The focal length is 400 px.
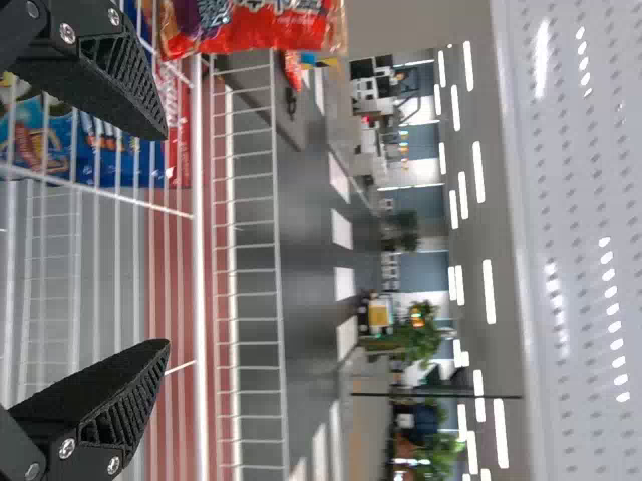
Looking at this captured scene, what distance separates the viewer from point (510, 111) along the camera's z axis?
39.3cm

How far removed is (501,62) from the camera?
399 millimetres

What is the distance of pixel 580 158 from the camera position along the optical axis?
37.5cm

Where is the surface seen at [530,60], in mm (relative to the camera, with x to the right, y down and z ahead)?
(205, -179, 393)

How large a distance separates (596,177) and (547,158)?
4.7 centimetres

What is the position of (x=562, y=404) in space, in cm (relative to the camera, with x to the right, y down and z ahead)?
(21.6, 15.3, 35.8)

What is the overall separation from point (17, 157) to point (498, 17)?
49.3 cm

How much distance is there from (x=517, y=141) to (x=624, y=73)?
11.4cm

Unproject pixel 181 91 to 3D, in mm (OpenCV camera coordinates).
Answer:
(-167, -170, 454)

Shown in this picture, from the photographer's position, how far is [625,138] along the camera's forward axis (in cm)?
36.8

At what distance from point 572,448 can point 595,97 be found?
32.9cm

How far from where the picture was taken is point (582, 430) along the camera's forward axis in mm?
354

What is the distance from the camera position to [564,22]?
1.276 feet

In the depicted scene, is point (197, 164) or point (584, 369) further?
point (197, 164)

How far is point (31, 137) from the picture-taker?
368 millimetres

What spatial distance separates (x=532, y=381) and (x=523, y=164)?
0.207 meters

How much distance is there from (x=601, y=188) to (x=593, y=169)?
2.0cm

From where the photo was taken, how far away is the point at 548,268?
372 mm

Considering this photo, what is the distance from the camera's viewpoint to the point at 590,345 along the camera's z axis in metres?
0.358

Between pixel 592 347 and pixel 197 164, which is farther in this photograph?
pixel 197 164

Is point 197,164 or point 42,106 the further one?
point 197,164
